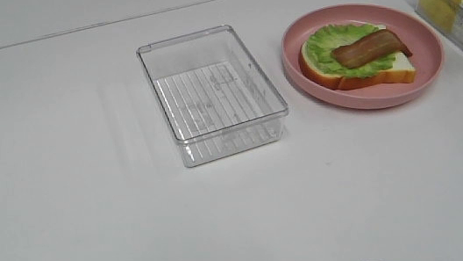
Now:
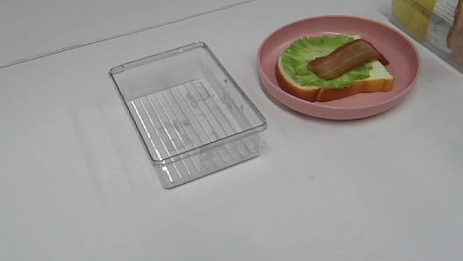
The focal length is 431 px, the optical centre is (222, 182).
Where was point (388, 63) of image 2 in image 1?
[411, 55]
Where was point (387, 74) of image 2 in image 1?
[409, 65]
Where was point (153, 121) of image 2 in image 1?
[177, 101]
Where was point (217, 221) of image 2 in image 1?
[235, 200]
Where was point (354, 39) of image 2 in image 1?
[379, 29]
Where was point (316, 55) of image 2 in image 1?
[341, 44]
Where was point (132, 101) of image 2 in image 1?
[158, 80]
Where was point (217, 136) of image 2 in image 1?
[238, 119]
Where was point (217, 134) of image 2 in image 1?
[239, 117]
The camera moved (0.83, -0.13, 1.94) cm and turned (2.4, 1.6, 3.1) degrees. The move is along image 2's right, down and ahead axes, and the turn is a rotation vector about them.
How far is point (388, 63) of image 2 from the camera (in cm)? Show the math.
In image 1: (411, 55)
Lens distortion: small
Corrected for the turn = (411, 55) rotated by (-2.4, -1.6, -3.1) degrees = (388, 66)
Disparity in y = 66 - 63 = 3 px, too small to triangulate
Depth ~ 58.8 cm
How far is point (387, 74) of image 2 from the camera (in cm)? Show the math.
In image 1: (409, 65)
Lens distortion: small
Corrected for the turn = (409, 65) rotated by (-2.4, -1.6, -3.1) degrees = (387, 76)
Disparity in y = 76 - 74 = 2 px, too small to triangulate
Depth ~ 55.1 cm
